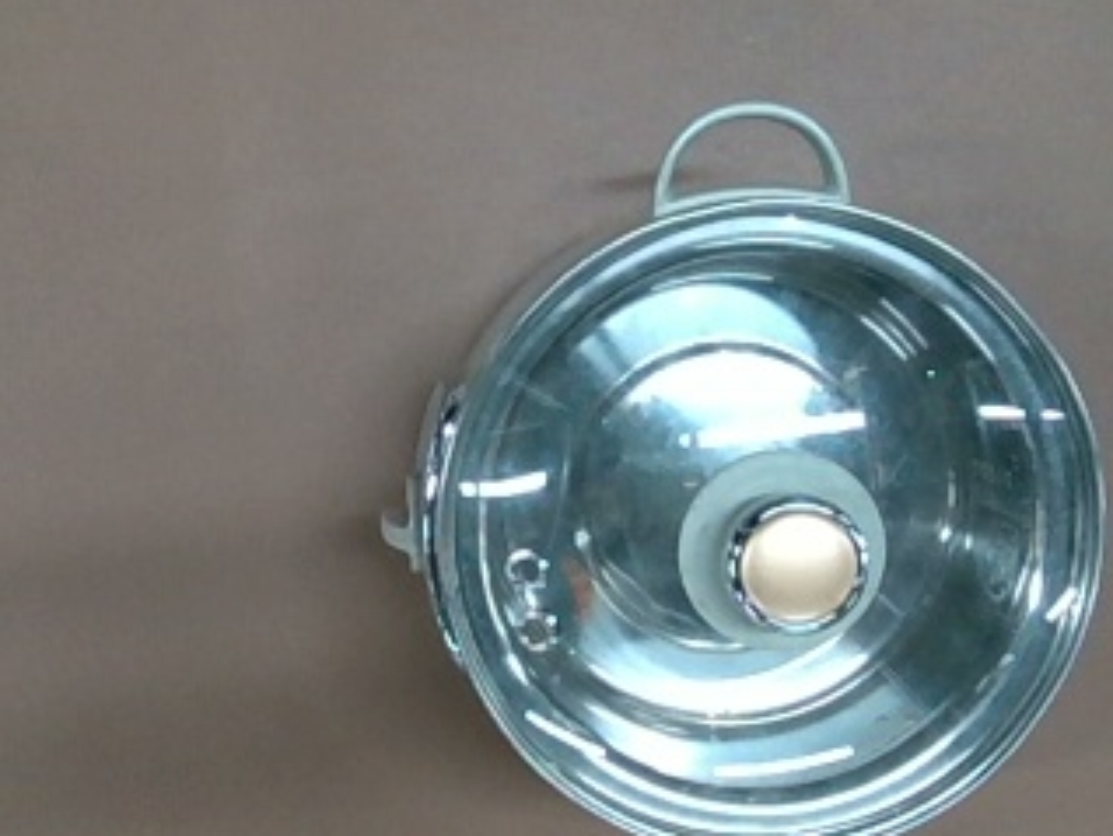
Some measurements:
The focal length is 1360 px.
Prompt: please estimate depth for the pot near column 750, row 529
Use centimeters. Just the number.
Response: 44.0

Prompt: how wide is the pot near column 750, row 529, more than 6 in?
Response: Yes

